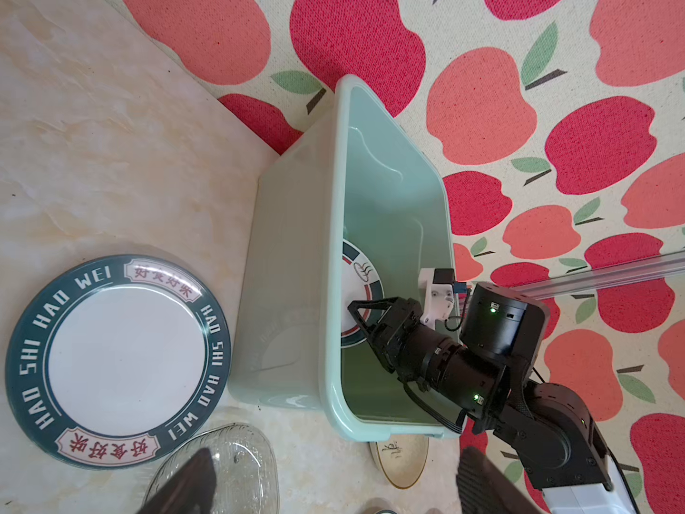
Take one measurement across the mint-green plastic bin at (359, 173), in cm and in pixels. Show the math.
Physical span: about 32.7 cm
Opposite edges: (340, 432), (342, 78)
Span in the image = sqrt((342 - 340)^2 + (432 - 78)^2) = 354 px
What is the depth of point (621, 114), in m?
0.447
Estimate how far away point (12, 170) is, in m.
0.273
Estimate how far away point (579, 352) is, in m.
0.734
